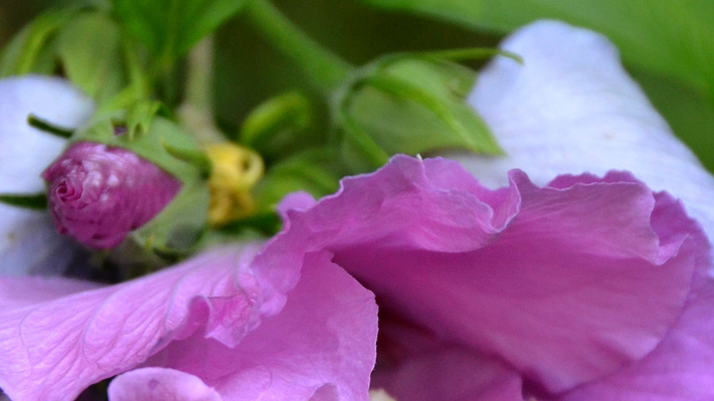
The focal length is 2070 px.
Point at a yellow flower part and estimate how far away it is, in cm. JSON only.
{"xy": [232, 180], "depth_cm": 19.8}
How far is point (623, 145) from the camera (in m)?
0.19
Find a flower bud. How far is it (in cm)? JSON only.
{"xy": [105, 192], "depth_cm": 18.0}
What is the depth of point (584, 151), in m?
0.19
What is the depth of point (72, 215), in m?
0.18
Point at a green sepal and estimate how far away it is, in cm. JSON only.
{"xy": [410, 109], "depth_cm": 19.7}
